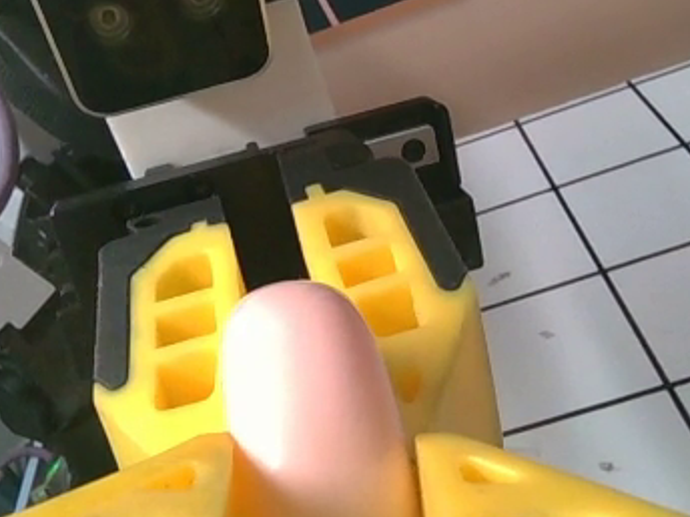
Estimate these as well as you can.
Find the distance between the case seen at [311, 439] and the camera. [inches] approx. 3 inches
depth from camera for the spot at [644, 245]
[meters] approx. 0.54 meters
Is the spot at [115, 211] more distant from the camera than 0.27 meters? no
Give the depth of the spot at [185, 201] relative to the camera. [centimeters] approx. 17 centimeters
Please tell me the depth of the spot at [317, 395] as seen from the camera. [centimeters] approx. 9 centimeters
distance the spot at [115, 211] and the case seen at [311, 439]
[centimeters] approx. 10 centimeters
